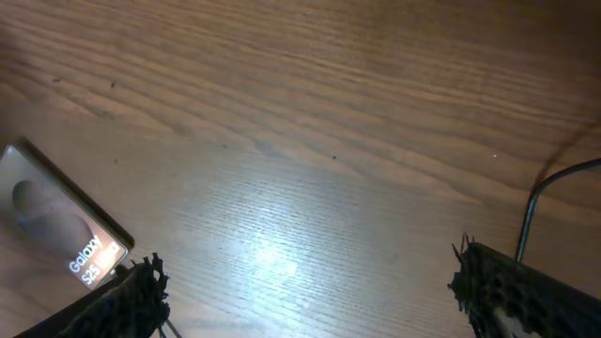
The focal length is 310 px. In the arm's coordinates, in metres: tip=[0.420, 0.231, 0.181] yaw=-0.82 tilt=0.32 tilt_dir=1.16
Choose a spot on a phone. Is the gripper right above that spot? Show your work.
Phone: pixel (49, 207)
Going straight down, the gripper lands at: (325, 178)
Gap right in the picture ≈ -0.298 m
Gap up in the picture ≈ -0.042 m
Picture right, in the arm's axes = (cos(yaw), sin(yaw)) = (cos(-0.82), sin(-0.82)) = (0.682, -0.731)
Picture up, in the arm's axes = (-sin(yaw), cos(yaw)) = (0.731, 0.682)
Move = gap right × picture right + gap up × picture up = -0.298 × (0.682, -0.731) + (-0.042) × (0.731, 0.682) = (-0.234, 0.189) m
Target = tip + move = (0.420, 0.231) + (-0.234, 0.189) = (0.186, 0.420) m
Distance to move = √((-0.234)² + 0.189²) = 0.301 m
Lined up (within 0.02 m)? 0.301 ≥ 0.02, so no
